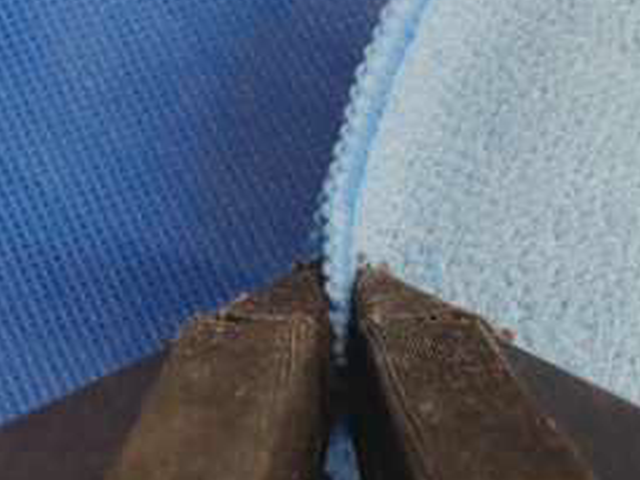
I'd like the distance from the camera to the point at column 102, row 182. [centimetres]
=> 18.0 centimetres
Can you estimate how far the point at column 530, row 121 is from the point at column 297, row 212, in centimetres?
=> 3.0 centimetres
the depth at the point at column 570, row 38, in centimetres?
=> 18.3 centimetres
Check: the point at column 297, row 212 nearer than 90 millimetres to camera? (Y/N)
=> N
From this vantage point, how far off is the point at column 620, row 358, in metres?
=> 0.173 metres
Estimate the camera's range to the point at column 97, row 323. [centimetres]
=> 17.6 centimetres
